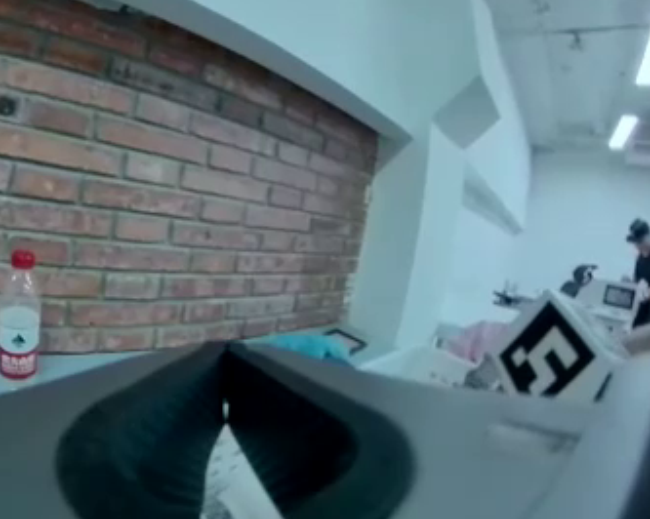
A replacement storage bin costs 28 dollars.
Operator: Pixel (350,108) or the bottle at (20,315): which one is farther away from the camera?
Robot: pixel (350,108)
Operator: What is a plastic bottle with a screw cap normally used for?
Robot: It is normally used for holding and carrying liquids such as drinks.
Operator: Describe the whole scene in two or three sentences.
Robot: The view shows an indoor space with a brick wall set into white surroundings, and dark gripper parts fill the lower part of the picture. A clear bottle with a red cap stands by the wall, and a white cube with a black and white pattern sits on the right. A person in dark clothing is partly visible in the background under bright ceiling lights.
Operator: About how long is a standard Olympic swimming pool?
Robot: A standard Olympic swimming pool is 50 metres long.
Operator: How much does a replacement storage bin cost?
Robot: A replacement storage bin costs 28 dollars.
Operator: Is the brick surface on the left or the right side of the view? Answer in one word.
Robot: Left
Operator: Tell me the depth offset from pixel (285,53) to pixel (326,160). (in centimeters) Just the number.
Robot: 35.7
